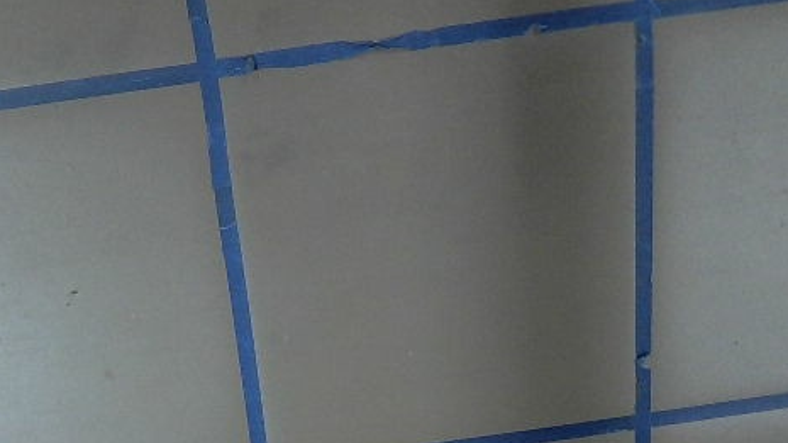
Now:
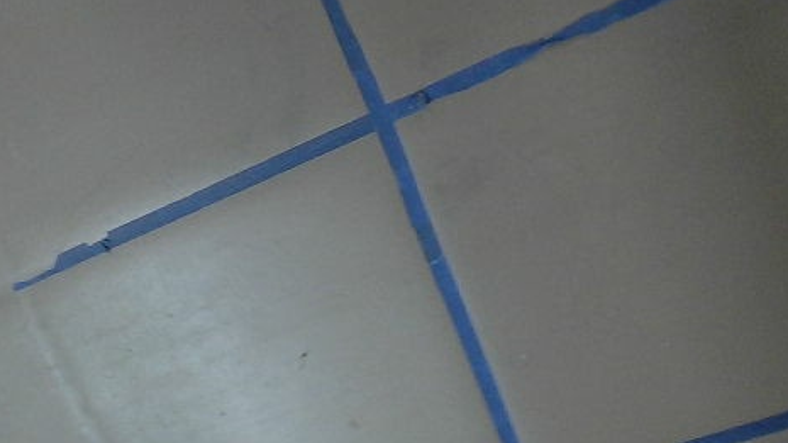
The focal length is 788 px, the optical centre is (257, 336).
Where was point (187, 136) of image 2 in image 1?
[1, 27]
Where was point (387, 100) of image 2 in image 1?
[217, 55]
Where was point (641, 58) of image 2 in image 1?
[447, 88]
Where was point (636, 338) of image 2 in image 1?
[387, 344]
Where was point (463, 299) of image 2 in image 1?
[244, 271]
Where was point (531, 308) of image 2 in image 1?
[303, 294]
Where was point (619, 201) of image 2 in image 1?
[401, 213]
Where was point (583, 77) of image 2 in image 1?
[396, 89]
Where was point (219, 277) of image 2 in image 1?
[1, 187]
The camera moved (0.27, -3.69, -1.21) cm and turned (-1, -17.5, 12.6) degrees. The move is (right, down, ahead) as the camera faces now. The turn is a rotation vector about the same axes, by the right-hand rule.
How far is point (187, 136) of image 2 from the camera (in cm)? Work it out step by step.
Same point in image 1: (1, 27)
Lens distortion: small
With the camera's turn undone = (1, 27) rotated by (1, 17.5, -12.6) degrees = (189, 65)
Shift in y = 65 - 136 = -71 px
Pixels from centre = 65 - 336 = -271 px
Depth = (focal length * move down - pixels from centre * move ahead) / shift = (788 * (-3.69) - (-271) * (-1.21)) / (-71) = (-2907.72 - 327.91) / (-71) = -3235.63 / (-71) = 45.6 cm
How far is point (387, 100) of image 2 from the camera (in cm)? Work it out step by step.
Same point in image 1: (217, 55)
Lens distortion: small
With the camera's turn undone = (217, 55) rotated by (1, 17.5, -12.6) degrees = (396, 23)
Shift in y = 23 - 100 = -77 px
Pixels from centre = 23 - 336 = -313 px
Depth = (focal length * move down - pixels from centre * move ahead) / shift = (788 * (-3.69) - (-313) * (-1.21)) / (-77) = (-2907.72 - 378.73) / (-77) = -3286.45 / (-77) = 42.7 cm
